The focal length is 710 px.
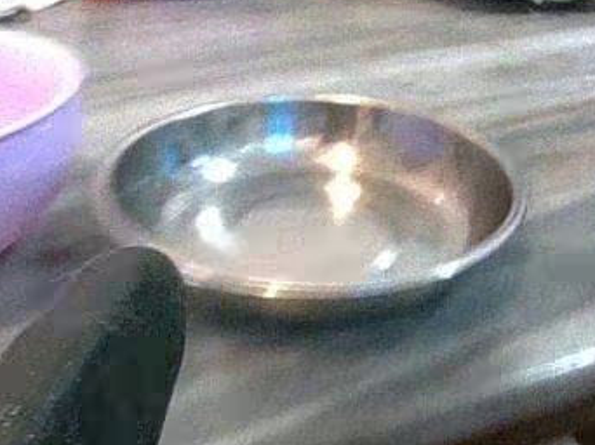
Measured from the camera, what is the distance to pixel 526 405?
22.3 centimetres

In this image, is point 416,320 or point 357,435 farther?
point 416,320

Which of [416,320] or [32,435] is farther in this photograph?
[416,320]

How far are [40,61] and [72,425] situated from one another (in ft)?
0.82

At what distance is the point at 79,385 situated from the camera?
0.07 metres

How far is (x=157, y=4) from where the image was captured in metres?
0.61

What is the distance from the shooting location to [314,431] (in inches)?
8.22

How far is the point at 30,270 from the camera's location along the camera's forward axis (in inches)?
10.64

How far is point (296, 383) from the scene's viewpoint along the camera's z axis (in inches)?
8.85

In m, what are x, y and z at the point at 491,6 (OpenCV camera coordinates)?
(0.175, -0.195, 0.636)

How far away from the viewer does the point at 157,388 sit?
0.09 metres

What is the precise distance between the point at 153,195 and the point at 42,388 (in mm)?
222

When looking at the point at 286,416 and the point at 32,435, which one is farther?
the point at 286,416

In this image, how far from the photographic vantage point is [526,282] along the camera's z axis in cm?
27.0

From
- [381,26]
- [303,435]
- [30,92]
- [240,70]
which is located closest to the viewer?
[303,435]

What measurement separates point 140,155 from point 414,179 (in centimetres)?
11.6

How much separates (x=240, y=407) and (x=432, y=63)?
0.34m

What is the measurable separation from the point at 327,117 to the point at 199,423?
165mm

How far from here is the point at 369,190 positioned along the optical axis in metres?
0.31

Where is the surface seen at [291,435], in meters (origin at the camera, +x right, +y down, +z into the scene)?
(-0.002, 0.063, 0.208)

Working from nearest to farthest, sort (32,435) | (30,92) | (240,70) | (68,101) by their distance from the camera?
(32,435) → (68,101) → (30,92) → (240,70)

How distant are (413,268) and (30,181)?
135 mm

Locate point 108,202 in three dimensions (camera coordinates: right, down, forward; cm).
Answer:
(-6.7, -0.7, 26.1)
